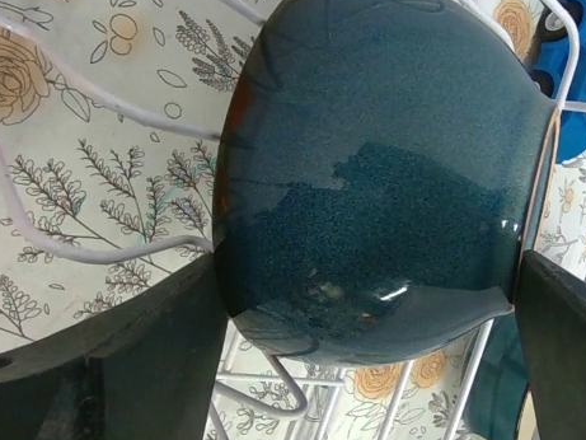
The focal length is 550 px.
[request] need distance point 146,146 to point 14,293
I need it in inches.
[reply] 2.5
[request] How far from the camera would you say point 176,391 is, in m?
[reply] 0.109
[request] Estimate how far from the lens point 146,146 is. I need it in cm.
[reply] 20.4
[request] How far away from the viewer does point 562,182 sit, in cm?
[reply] 36.2
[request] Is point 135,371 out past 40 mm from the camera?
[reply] Yes.
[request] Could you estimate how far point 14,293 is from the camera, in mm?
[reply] 194
